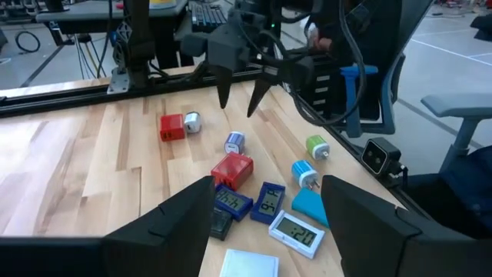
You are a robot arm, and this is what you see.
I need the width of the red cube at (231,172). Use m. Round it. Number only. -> 0.06
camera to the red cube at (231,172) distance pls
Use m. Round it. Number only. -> 0.38
